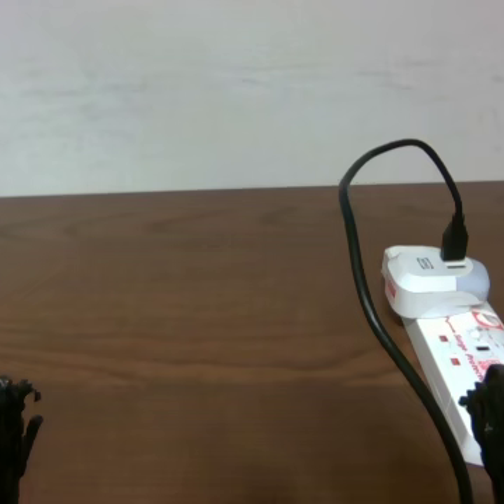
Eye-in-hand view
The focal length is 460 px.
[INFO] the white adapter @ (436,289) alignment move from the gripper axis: 5.6 inches right, then 3.6 inches down
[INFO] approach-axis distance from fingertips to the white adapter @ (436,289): 8.6 inches
